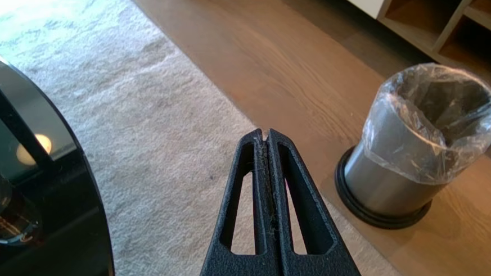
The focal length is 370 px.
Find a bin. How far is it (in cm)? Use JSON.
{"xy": [413, 150], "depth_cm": 59.8}
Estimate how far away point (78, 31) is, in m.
1.161
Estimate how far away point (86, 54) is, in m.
1.106
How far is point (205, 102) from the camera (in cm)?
101.9
